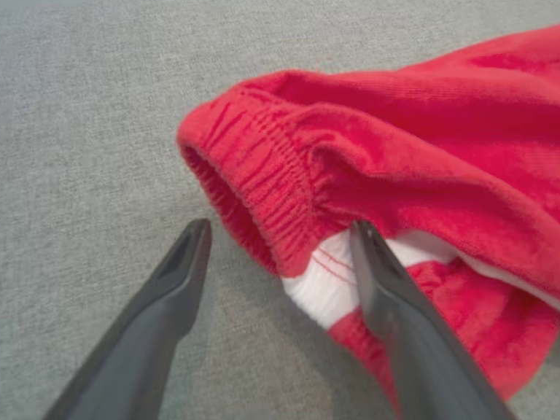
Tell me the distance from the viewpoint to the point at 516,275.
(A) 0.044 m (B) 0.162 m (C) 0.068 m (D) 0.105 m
(D)
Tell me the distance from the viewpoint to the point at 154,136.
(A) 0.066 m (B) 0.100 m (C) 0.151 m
(C)
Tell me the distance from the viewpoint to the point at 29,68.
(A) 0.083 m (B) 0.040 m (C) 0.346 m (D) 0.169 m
(D)
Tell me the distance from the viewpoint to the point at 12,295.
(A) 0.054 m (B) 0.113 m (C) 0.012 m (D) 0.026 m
(B)
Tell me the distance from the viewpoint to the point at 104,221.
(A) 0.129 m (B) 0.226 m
(A)
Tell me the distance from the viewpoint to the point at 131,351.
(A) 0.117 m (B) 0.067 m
(B)
